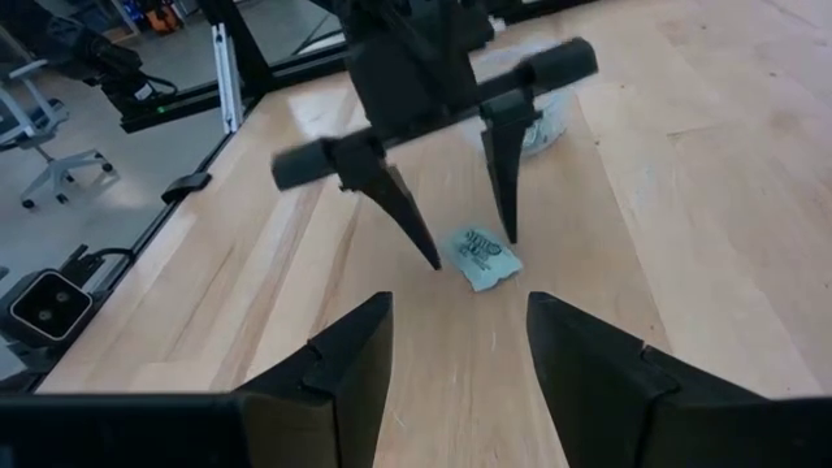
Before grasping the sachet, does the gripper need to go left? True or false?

False

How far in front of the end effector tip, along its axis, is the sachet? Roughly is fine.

Roughly 15 cm

